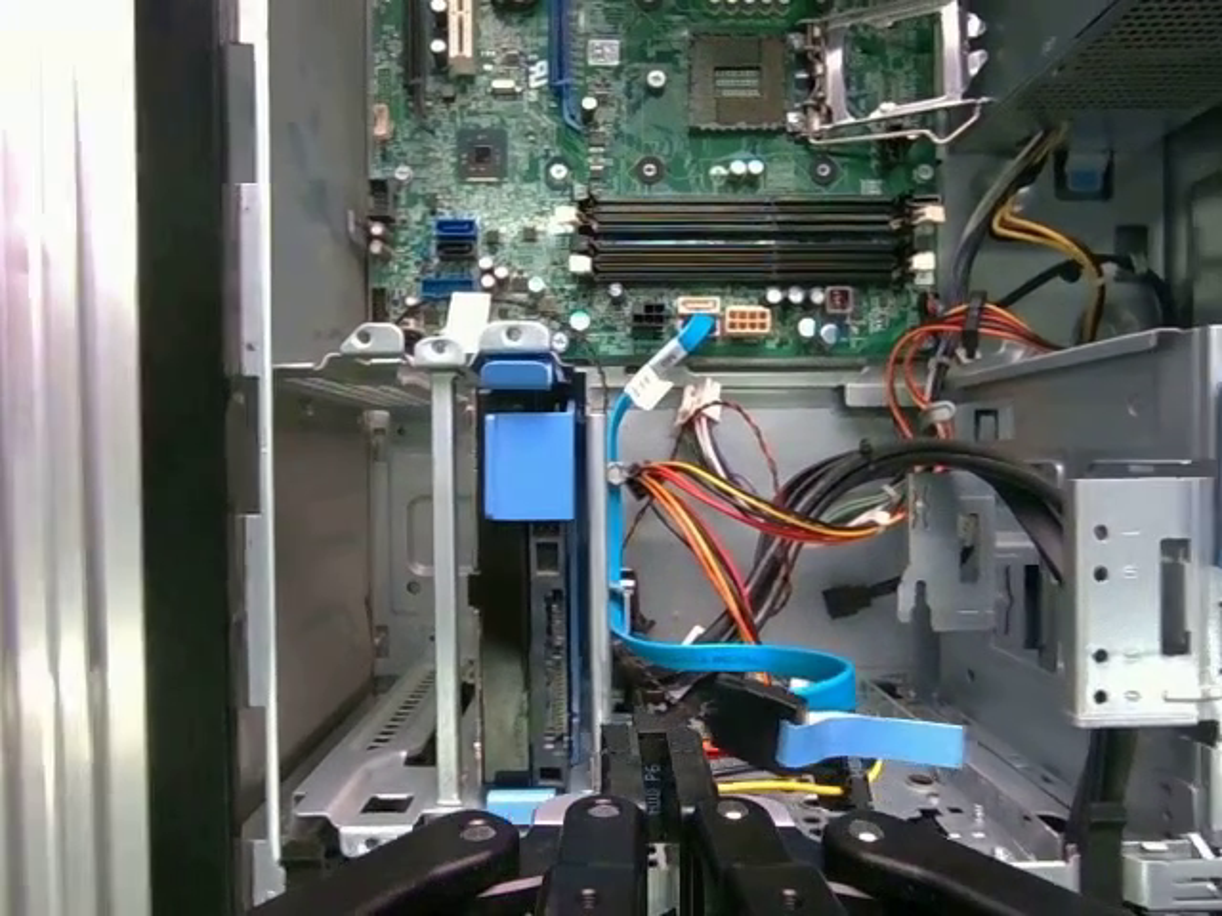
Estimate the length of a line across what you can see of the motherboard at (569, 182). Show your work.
Actual span ≈ 24.1 cm
Endpoints: (371, 182), (936, 182)
Span in pixels = 936 − 371 = 565 px
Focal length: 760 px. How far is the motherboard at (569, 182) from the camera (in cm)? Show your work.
Depth = focal length × actual span ÷ span in pixels = 760 × 24.1 ÷ 565 = 32.4 cm
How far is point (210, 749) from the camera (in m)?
0.17
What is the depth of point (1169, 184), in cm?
33.6
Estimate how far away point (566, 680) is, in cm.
19.1
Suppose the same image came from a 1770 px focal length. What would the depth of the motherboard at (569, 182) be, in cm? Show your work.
Depth = focal length × actual span ÷ span in pixels = 1770 × 24.1 ÷ 565 = 75.5 cm
